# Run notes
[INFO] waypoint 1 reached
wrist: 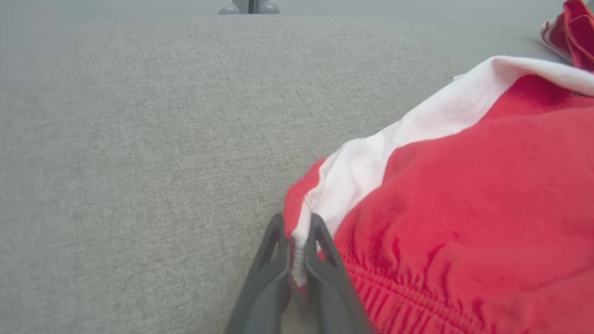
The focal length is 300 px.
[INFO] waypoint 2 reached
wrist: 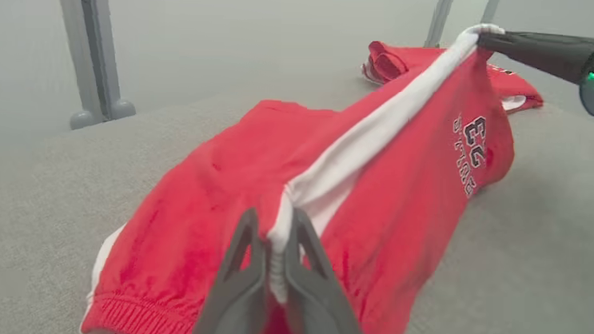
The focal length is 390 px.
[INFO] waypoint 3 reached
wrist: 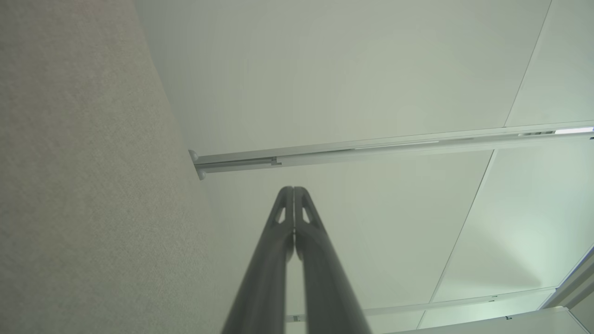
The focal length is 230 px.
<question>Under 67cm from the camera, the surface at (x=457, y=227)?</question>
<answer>No.</answer>
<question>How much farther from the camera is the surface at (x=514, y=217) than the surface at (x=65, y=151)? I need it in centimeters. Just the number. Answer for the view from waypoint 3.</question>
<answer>76.8</answer>
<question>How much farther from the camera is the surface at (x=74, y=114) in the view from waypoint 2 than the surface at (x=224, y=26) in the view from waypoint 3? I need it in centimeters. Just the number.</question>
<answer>12.1</answer>
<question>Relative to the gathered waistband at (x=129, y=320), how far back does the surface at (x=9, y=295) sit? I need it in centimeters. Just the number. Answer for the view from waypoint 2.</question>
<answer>3.4</answer>
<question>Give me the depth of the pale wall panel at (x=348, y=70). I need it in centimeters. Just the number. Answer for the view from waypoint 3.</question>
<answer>60.4</answer>
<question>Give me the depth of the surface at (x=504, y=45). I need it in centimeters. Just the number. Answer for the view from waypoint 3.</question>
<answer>58.0</answer>
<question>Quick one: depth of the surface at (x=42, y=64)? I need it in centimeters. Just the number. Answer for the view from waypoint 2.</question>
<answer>58.2</answer>
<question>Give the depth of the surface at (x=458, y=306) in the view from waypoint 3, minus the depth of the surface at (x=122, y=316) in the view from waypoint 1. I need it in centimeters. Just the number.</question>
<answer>119.1</answer>
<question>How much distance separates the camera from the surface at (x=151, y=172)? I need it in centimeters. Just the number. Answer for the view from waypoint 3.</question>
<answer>25.4</answer>
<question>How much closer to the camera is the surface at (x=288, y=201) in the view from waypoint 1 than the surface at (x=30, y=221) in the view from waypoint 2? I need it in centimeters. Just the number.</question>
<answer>13.5</answer>
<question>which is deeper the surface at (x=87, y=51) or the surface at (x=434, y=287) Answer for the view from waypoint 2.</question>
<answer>surface at (x=87, y=51)</answer>
